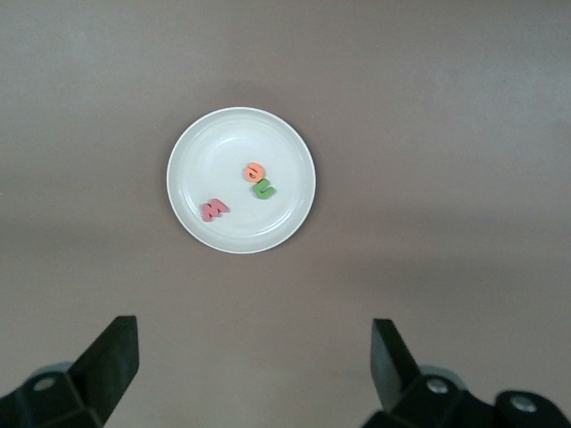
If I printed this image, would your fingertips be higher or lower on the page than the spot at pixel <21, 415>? In the image, the fingertips appear higher than the spot at pixel <21, 415>.
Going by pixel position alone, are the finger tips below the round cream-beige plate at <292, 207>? Yes.
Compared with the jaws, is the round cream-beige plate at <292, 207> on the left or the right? Hmm, right.
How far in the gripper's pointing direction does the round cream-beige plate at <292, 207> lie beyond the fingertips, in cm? 39 centimeters.
